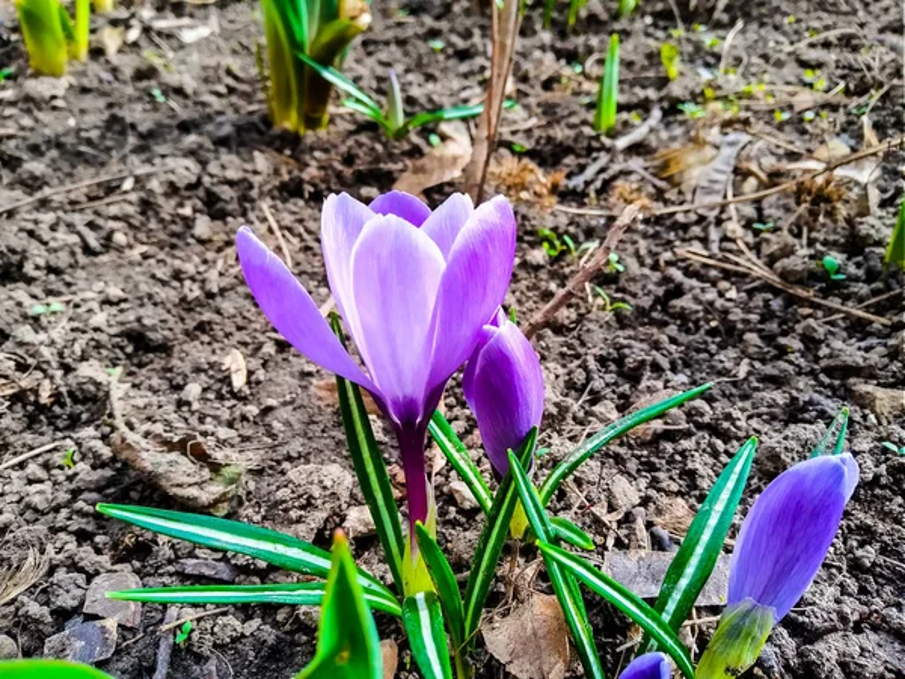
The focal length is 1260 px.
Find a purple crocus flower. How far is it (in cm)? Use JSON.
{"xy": [395, 301], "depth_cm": 26.9}
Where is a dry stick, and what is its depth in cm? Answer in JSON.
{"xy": [780, 284], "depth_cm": 43.8}
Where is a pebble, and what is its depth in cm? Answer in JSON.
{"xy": [113, 605], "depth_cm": 33.0}
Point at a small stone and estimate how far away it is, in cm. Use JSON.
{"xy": [83, 643], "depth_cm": 32.3}
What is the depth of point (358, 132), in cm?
53.3
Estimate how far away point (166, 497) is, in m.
0.361
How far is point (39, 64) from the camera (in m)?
0.545
